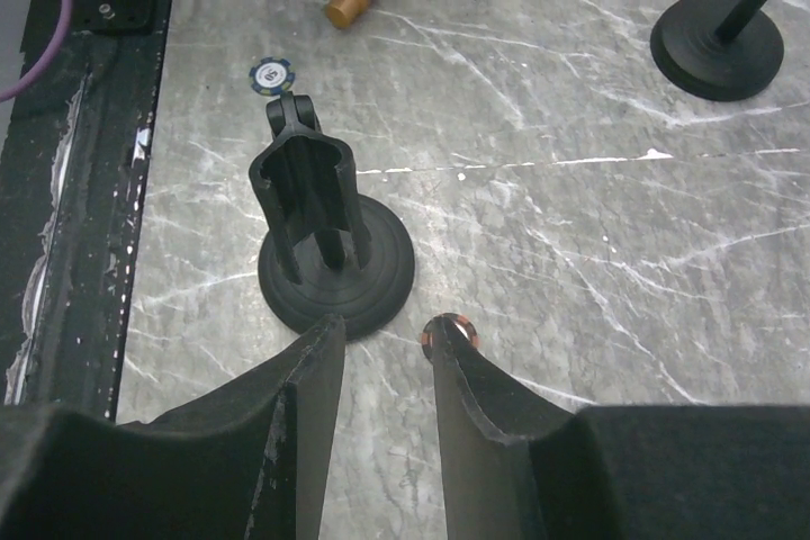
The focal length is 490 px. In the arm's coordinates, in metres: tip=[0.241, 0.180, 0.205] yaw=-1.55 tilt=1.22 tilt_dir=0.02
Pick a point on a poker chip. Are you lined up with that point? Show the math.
Poker chip: at (270, 73)
Where the gripper would land if it went straight down: (396, 395)
Gap right in the image ≈ -0.112 m
Gap up in the image ≈ 0.273 m
Image right, in the arm's axes = (cos(yaw), sin(yaw)) = (cos(-1.55), sin(-1.55)) = (0.021, -1.000)
Image up, in the arm's axes = (-sin(yaw), cos(yaw)) = (1.000, 0.021)
Move = gap right · image right + gap up · image up = -0.112 · (0.021, -1.000) + 0.273 · (1.000, 0.021) = (0.271, 0.118) m
Target = tip + move = (0.241, 0.180) + (0.271, 0.118) = (0.512, 0.298) m
Distance to move = √(0.271² + 0.118²) = 0.296 m
Lined up (within 0.02 m)? 0.296 ≥ 0.02, so no
